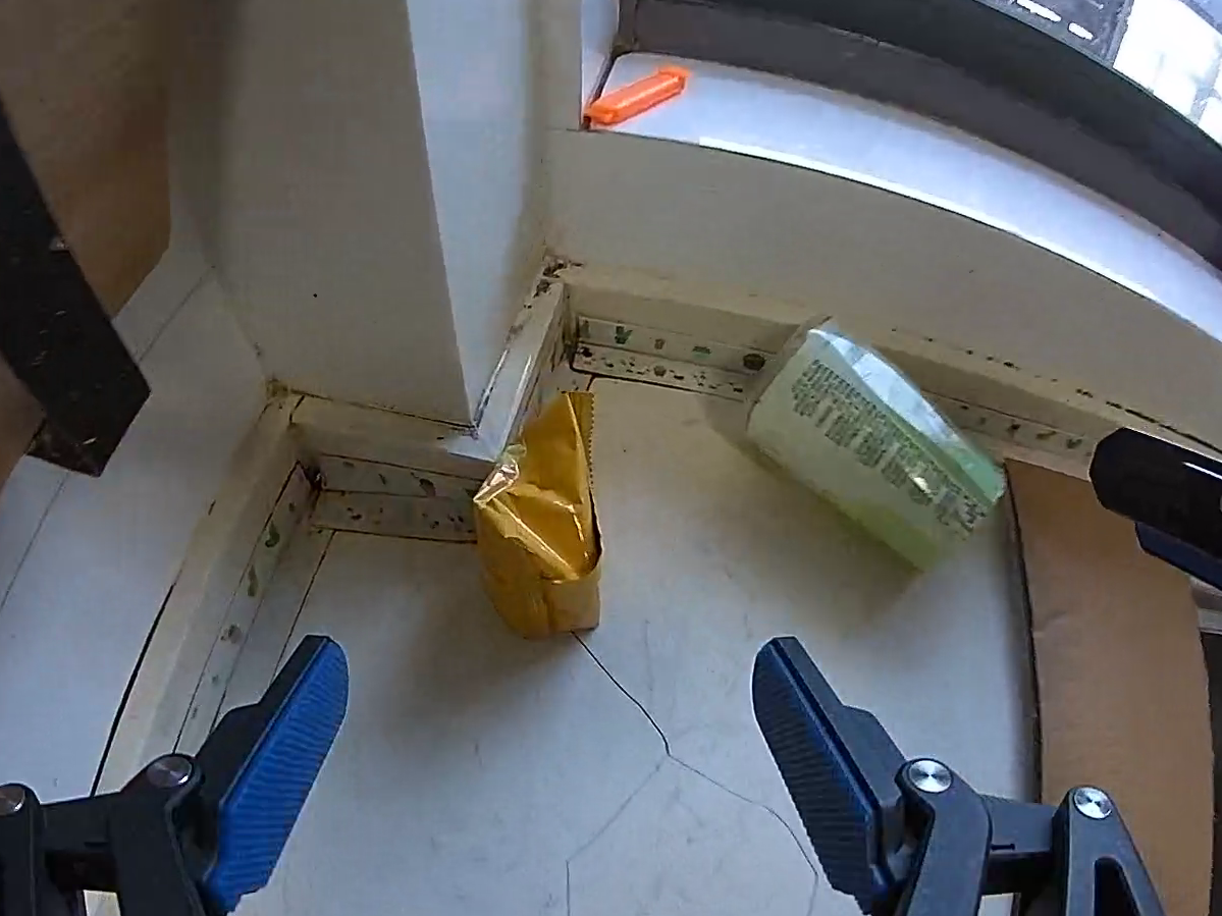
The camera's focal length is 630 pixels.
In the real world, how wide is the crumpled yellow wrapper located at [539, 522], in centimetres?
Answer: 4.0 cm
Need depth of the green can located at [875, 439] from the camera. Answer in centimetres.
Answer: 21.4 cm
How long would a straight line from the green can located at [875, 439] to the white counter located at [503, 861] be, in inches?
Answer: 8.0 in
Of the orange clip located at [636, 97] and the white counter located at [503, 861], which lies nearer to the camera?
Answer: the white counter
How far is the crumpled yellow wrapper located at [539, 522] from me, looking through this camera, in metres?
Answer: 0.205 m
